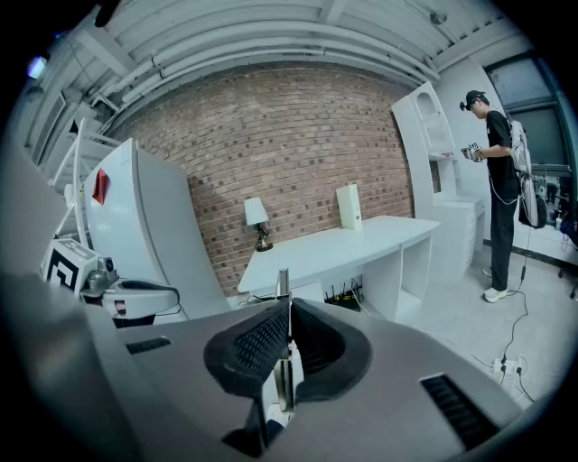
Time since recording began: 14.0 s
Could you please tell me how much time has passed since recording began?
14.0 s
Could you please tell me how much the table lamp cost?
I'm afraid the photo can't show how much the lamp cost.
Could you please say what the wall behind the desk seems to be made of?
The wall seems to be made of bricks.
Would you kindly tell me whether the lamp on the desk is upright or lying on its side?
The lamp is standing upright.
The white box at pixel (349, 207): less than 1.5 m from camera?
Yes
